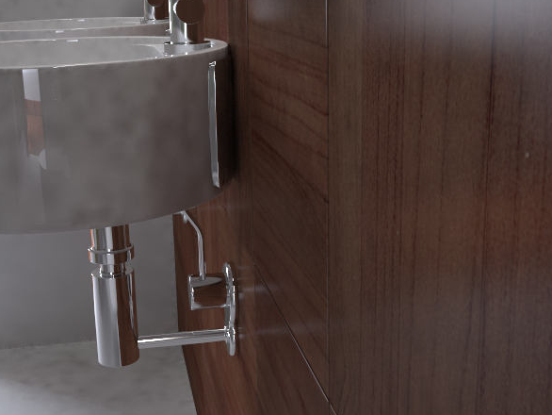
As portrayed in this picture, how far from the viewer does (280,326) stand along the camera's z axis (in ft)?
2.63

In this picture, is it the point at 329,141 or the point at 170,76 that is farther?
the point at 170,76

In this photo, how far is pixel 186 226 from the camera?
174 centimetres

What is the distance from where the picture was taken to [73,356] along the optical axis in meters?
2.15

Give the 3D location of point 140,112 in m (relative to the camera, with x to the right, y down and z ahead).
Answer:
(-0.14, -0.10, 0.84)

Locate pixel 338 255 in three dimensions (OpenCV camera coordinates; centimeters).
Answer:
(4, 3, 57)

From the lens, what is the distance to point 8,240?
6.98ft

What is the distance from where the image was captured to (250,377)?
102 centimetres

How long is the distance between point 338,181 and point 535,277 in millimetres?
260

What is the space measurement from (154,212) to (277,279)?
16cm

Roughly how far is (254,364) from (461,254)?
0.64 meters

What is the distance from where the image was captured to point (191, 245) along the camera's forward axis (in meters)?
1.66

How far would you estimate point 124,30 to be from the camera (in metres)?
1.42

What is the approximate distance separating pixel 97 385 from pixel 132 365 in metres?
0.12

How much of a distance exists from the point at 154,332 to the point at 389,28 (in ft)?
6.33

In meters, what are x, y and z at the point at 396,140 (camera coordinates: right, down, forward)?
(0.06, -0.04, 0.44)

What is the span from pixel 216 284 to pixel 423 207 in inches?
27.3

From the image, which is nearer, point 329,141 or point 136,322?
point 329,141

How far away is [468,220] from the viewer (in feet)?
1.18

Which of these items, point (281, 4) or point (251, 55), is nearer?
point (281, 4)

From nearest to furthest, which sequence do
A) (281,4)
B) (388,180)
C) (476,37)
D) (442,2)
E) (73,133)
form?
(476,37)
(442,2)
(388,180)
(281,4)
(73,133)

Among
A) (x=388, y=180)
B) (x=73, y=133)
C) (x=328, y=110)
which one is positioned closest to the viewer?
(x=388, y=180)

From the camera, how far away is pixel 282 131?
73 centimetres
